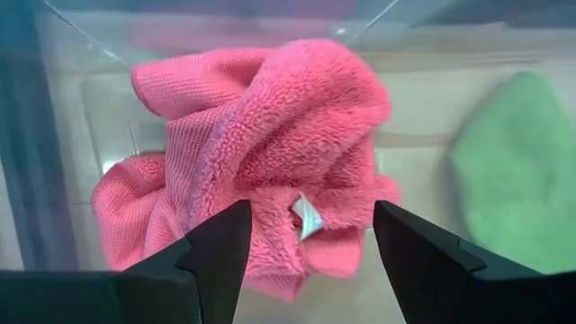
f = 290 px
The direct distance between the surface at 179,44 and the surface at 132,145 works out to 2.8 in.
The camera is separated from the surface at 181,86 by 5.6 in.
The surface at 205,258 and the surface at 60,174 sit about 6.9 in from each other.
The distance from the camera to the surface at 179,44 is 7.3 in.
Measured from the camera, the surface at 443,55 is 8.7 in away.
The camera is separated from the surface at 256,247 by 5.3 in.
